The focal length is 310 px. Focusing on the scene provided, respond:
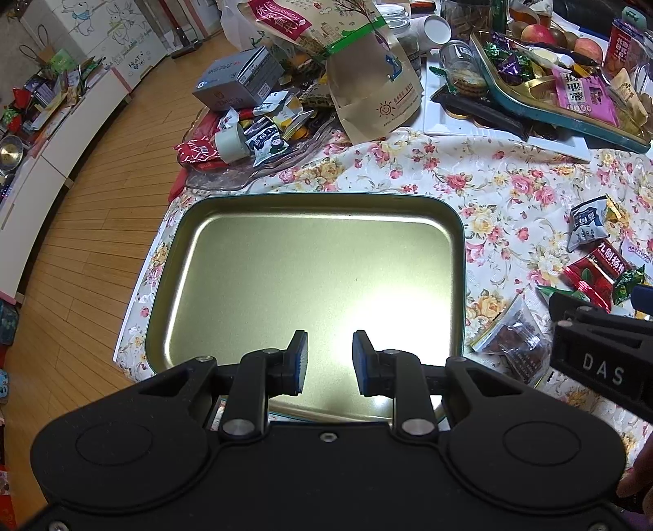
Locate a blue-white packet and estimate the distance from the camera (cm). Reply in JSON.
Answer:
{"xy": [587, 225], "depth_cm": 21.9}

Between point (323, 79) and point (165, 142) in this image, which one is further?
point (165, 142)

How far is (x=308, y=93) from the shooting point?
378 millimetres

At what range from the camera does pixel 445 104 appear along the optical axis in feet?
1.136

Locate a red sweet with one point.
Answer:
[598, 270]

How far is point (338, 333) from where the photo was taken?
27.1cm

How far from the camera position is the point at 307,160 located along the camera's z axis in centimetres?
35.4

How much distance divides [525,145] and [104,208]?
1384 mm

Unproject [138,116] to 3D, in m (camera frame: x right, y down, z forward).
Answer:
(-1.078, -0.847, 1.323)

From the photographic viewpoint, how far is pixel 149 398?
0.207 feet

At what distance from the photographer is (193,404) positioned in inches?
2.66

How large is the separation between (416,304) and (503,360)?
0.317ft

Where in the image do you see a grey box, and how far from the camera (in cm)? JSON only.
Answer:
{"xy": [236, 78], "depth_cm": 33.1}

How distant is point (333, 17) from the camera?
261 millimetres

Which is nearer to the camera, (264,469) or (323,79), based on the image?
(264,469)

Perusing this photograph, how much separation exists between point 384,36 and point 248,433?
17.27 inches

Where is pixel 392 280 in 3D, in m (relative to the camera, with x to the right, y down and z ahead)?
(0.058, 0.013, 0.280)

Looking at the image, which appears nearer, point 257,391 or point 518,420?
point 518,420

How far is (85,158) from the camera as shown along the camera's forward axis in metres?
1.307

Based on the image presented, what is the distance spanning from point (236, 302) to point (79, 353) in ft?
2.908
